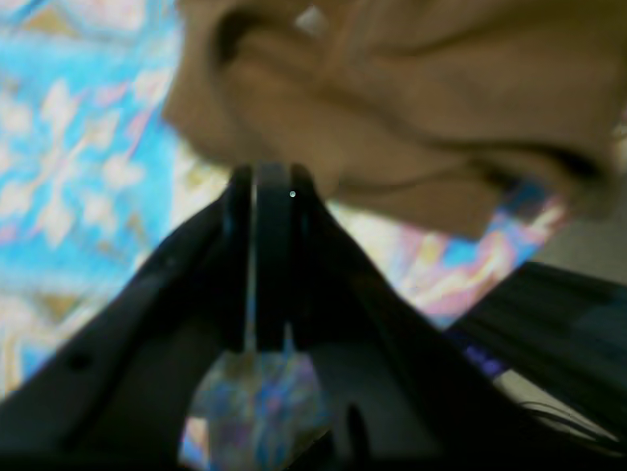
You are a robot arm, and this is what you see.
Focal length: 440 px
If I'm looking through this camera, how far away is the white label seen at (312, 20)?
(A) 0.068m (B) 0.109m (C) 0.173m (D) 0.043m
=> C
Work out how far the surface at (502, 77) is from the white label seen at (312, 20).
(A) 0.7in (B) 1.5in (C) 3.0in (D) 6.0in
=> C
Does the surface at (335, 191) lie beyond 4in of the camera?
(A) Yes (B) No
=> A
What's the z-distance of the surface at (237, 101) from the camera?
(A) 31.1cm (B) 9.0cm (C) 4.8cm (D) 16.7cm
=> D
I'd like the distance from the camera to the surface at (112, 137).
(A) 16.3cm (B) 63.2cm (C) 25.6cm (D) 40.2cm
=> A
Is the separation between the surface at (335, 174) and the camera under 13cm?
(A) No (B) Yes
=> A
